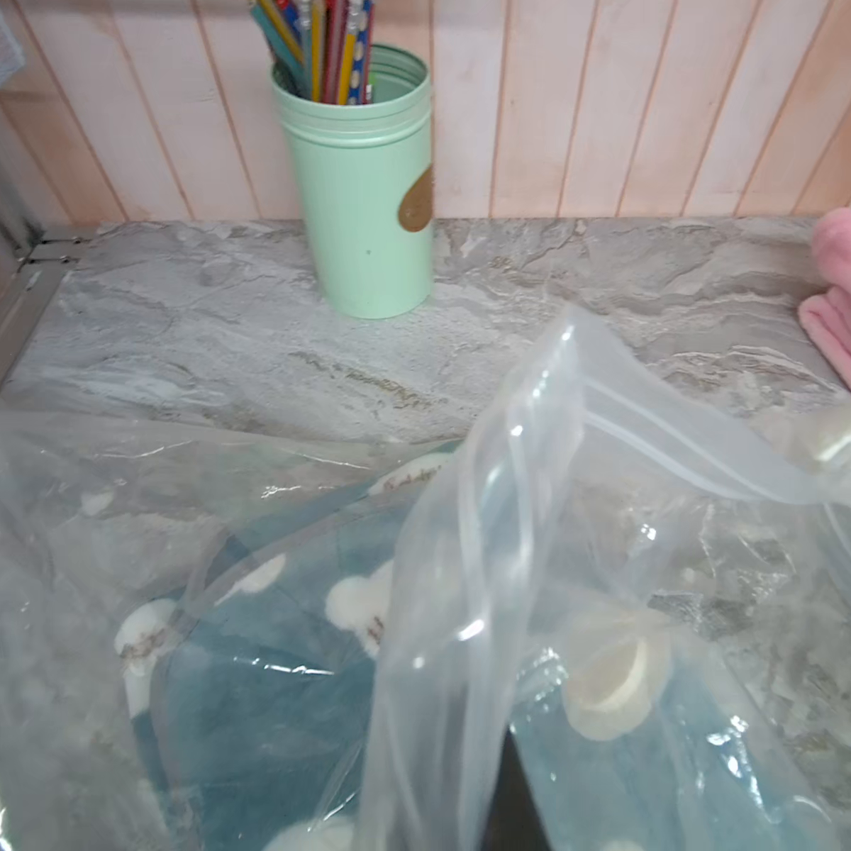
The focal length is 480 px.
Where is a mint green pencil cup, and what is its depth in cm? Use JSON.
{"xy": [360, 149], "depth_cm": 29.9}
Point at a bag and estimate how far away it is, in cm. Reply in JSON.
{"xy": [842, 696], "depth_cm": 26.0}
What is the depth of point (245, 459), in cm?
32.4
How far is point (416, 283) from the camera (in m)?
0.39
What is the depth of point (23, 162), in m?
0.43
